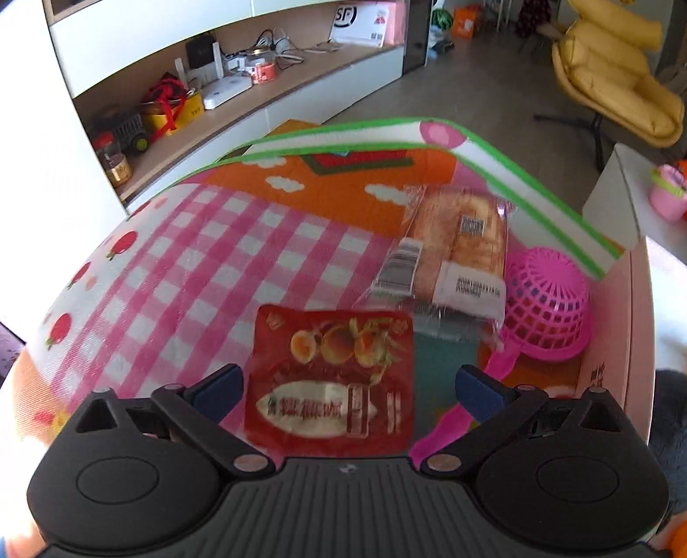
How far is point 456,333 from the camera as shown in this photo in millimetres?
157

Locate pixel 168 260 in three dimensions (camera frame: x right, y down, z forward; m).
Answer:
(-0.117, -0.013, 0.197)

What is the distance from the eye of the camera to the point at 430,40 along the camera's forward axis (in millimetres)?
1852

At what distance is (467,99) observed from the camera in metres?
1.568

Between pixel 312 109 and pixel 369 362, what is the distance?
1.283 meters

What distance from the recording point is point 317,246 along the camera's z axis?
208mm

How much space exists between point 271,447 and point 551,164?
1.589 metres

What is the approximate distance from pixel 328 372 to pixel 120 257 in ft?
0.599

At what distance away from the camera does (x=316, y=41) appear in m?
1.375

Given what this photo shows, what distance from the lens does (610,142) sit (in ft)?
4.316

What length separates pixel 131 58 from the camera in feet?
1.670

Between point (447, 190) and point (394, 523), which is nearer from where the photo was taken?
point (394, 523)

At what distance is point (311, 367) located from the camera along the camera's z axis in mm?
145

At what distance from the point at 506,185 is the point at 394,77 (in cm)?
176.2

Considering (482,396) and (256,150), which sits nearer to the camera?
(482,396)

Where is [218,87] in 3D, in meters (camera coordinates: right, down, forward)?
(-0.443, -0.682, 0.958)

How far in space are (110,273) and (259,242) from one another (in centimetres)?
11.7

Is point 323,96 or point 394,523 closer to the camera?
point 394,523

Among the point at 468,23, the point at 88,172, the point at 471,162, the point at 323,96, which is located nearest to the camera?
the point at 471,162

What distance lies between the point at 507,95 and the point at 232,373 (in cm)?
226.6

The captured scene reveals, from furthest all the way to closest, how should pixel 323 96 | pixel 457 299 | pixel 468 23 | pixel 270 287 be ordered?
pixel 468 23 > pixel 323 96 > pixel 270 287 > pixel 457 299

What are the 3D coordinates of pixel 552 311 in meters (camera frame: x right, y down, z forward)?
(0.110, 0.016, 0.148)

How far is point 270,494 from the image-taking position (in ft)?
0.154
